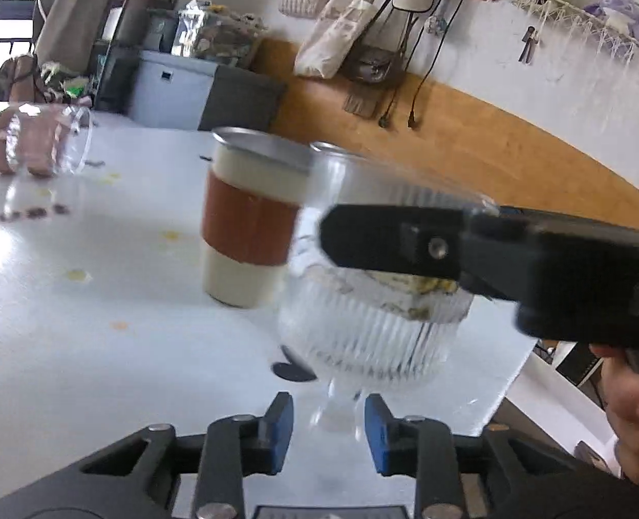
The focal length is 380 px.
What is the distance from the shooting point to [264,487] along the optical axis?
0.141 meters

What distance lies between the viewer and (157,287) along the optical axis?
0.785ft

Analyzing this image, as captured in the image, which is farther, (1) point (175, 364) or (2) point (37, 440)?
(1) point (175, 364)

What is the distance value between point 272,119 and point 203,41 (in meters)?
0.474

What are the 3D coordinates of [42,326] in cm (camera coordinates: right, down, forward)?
(-15.4, 3.1, 16.8)

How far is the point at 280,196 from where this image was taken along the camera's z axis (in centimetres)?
21.4

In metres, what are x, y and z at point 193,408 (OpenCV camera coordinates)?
(-0.061, 0.070, 0.165)

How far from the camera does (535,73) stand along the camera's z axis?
954mm

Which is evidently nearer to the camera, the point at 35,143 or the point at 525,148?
the point at 35,143

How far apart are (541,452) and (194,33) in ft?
5.659

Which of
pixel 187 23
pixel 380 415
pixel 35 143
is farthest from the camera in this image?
pixel 187 23

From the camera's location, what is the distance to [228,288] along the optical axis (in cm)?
24.3

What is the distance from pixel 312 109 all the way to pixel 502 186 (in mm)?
798

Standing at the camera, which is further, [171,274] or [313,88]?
[313,88]

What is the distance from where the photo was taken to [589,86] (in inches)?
33.16

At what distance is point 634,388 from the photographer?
0.091m

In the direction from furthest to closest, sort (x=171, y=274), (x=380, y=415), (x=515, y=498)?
(x=171, y=274) > (x=380, y=415) > (x=515, y=498)

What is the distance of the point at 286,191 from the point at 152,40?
6.027 ft

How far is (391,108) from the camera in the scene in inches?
49.79

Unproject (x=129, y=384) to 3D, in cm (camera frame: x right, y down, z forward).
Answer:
(-9.3, 5.8, 16.2)

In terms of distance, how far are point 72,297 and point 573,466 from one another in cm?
25.0

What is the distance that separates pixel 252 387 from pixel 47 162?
32.5cm

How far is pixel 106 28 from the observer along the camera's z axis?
1.587 metres
